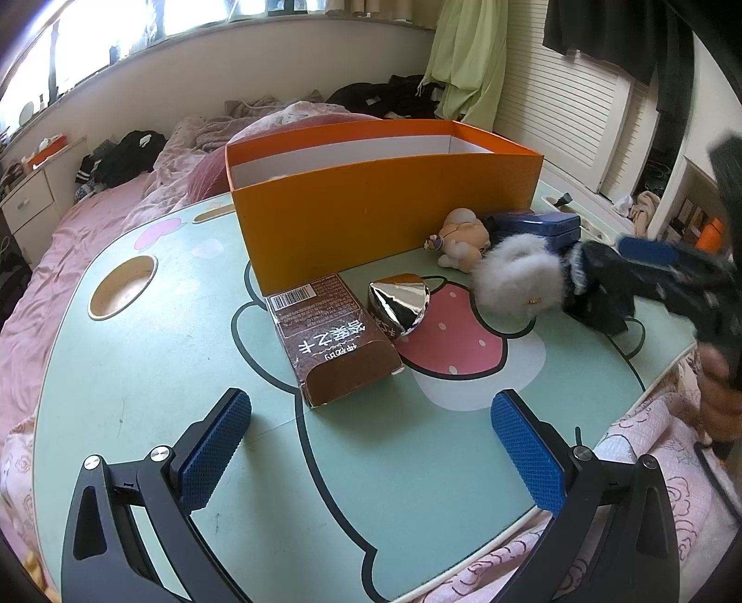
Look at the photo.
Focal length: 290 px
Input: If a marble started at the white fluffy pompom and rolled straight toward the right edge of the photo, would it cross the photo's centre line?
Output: no
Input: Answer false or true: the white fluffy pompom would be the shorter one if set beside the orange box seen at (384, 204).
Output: true
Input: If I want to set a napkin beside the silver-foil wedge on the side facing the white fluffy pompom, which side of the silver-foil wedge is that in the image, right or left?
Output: right
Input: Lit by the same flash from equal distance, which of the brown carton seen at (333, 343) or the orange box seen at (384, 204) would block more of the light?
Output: the orange box
